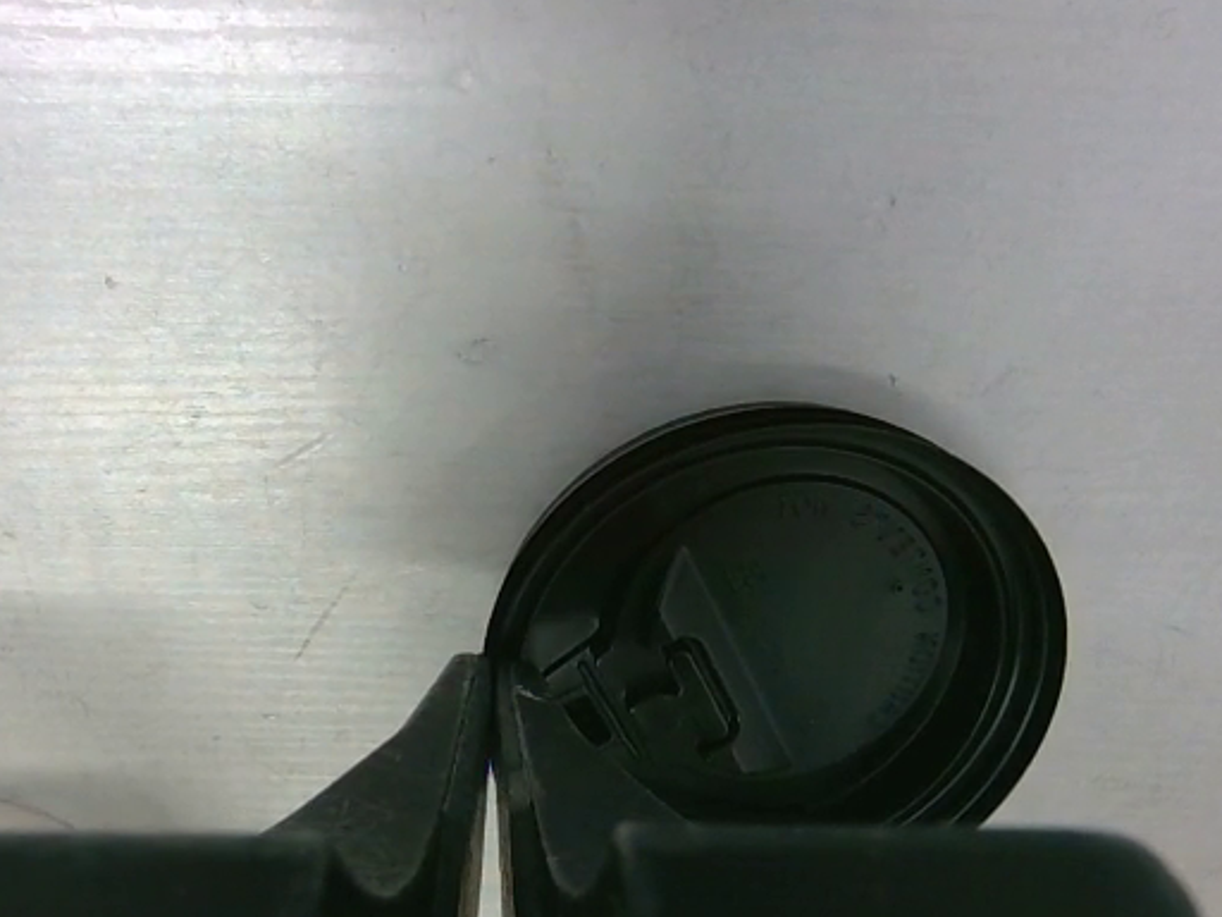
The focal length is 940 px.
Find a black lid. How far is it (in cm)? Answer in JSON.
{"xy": [781, 607], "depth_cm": 15.5}
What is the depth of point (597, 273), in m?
0.14
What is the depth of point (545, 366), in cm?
14.8
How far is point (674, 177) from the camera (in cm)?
13.4
